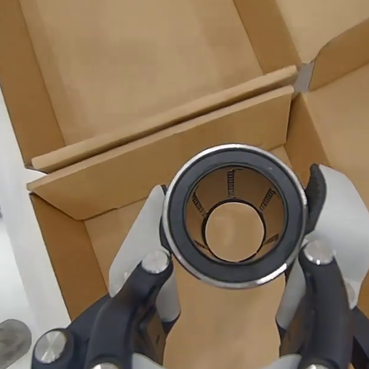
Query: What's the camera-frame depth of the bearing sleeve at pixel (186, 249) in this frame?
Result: 9.5 centimetres
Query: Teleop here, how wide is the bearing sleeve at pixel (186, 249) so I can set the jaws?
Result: 4.8 centimetres
